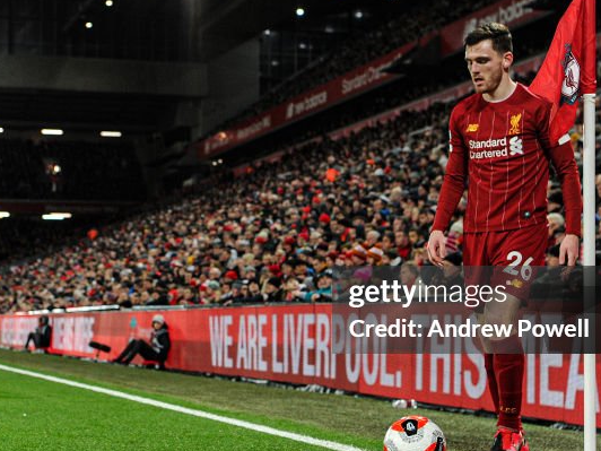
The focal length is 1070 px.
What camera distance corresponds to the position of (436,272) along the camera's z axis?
970cm

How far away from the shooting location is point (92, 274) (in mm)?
32300

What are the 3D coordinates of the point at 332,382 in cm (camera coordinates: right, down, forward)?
(35, 175, 1206)

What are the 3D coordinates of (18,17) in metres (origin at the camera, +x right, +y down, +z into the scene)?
(-12.52, -9.24, 46.38)

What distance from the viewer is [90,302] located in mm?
26119

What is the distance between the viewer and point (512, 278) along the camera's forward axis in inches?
232

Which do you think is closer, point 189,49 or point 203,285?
point 203,285

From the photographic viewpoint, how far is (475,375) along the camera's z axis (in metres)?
9.59

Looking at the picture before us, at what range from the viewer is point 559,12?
25008mm

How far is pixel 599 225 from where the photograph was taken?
10660mm

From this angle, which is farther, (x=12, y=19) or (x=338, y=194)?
(x=12, y=19)

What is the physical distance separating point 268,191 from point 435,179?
11580 millimetres

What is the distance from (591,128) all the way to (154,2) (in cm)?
4165

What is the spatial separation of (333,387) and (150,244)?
70.1 ft

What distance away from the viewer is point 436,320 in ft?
33.5

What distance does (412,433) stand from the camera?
558cm

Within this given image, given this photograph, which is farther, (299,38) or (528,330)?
(299,38)

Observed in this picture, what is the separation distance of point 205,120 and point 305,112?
1211cm

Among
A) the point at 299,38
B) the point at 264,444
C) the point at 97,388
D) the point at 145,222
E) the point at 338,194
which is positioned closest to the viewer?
the point at 264,444

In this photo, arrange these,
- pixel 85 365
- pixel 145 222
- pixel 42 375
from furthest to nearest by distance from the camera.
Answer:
pixel 145 222, pixel 85 365, pixel 42 375

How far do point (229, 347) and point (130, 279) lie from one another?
1253cm

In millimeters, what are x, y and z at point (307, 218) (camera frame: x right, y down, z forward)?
(137, -135, 20835)

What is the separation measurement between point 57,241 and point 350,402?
39.7m
